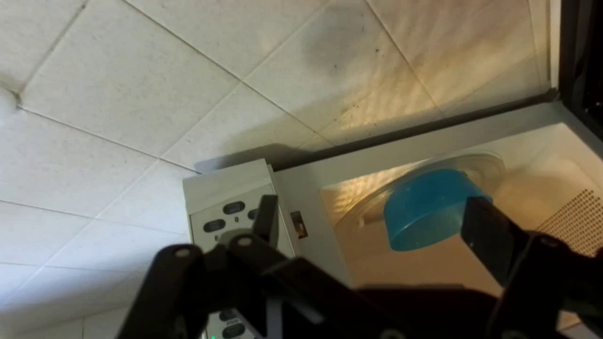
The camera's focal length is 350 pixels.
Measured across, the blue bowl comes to 10.2 centimeters.
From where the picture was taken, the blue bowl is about 33.9 centimeters away.
